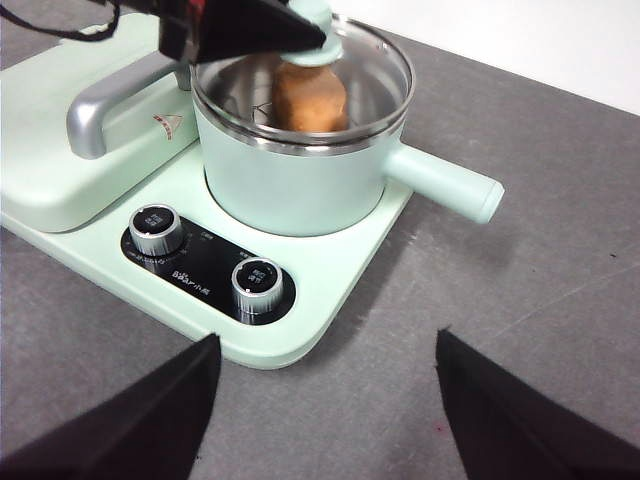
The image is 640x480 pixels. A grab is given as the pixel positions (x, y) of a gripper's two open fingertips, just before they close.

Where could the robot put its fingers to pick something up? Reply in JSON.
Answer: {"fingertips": [[127, 212], [191, 262]]}

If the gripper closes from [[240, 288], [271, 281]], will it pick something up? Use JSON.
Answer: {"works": false, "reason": "too_narrow"}

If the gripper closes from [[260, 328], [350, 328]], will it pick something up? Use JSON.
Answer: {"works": false, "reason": "misses"}

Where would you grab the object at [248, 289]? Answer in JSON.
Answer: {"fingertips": [[215, 291], [298, 288]]}

